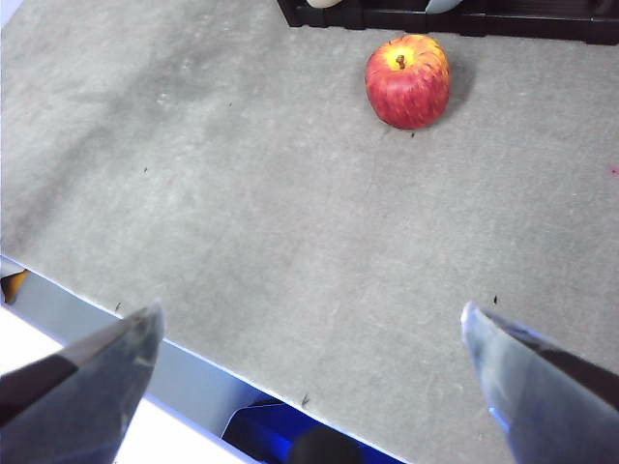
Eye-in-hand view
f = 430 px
In the plane at right angles to the fingers, the tool must move to align with the apple at (407,70) by 0.07m right and 0.07m up.
The forward offset of the apple at (407,70) from the gripper's fingertips along the approach axis is 0.26m.
